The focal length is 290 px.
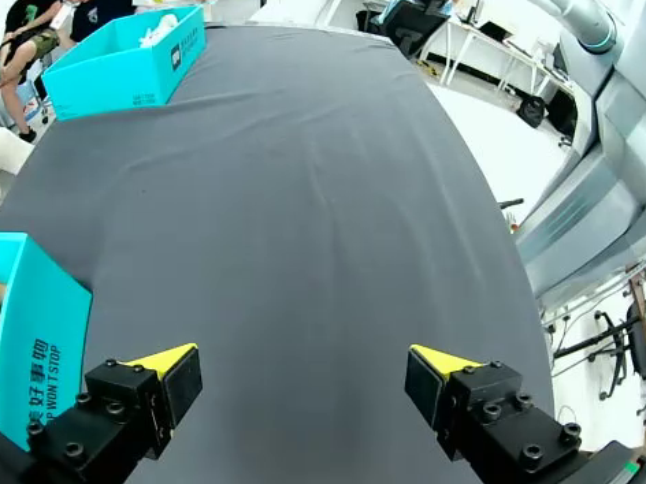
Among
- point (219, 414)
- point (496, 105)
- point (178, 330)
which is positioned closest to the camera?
point (219, 414)

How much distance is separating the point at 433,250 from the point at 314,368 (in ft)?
0.77

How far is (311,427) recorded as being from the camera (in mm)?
252

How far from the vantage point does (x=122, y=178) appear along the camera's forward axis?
14.37 inches

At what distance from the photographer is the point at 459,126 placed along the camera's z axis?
6.922 ft

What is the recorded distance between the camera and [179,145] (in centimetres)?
41.9

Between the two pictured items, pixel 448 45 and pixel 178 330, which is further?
pixel 448 45

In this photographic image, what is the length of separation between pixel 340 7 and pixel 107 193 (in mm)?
2944

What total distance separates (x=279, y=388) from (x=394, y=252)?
22.7cm

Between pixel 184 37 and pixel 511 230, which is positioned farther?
pixel 511 230

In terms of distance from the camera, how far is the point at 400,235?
15.74 inches

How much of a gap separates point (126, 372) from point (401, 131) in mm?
586

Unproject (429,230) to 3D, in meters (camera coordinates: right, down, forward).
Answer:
(0.160, -0.017, 0.415)

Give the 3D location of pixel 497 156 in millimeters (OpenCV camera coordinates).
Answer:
(1451, -698, 2003)

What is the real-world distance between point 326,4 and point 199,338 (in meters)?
3.26

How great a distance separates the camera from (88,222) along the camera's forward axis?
0.32 metres

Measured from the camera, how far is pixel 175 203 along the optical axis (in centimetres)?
36.1

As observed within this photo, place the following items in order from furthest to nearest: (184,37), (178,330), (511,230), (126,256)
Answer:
(511,230) > (184,37) > (126,256) > (178,330)

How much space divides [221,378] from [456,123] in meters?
2.51

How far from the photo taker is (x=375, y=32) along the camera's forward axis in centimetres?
197.0

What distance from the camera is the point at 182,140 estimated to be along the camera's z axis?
42.7 centimetres

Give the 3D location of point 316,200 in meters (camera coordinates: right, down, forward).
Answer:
(-0.008, -0.059, 0.406)

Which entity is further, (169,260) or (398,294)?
(398,294)
